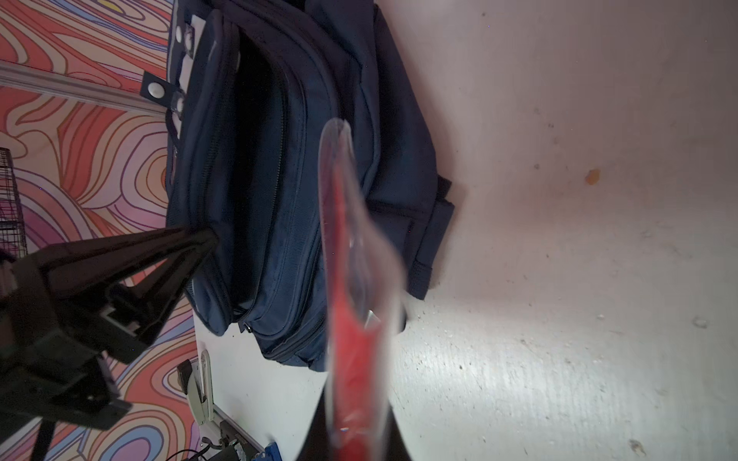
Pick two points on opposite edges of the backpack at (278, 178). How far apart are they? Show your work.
Actual size ≈ 19.5 cm
Opposite edges: (169, 201), (433, 147)
Size in pixels = √((433 − 169)² + (201 − 147)²) = 269 px
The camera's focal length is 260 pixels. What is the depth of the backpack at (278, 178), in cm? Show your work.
Depth = focal length × actual size / size in pixels = 260 × 19.5 / 269 = 18.8 cm
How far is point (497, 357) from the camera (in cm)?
18.5
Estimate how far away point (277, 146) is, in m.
0.191
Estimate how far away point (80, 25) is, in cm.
48.3
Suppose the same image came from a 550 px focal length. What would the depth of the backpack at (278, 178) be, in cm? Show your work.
Depth = focal length × actual size / size in pixels = 550 × 19.5 / 269 = 39.9 cm
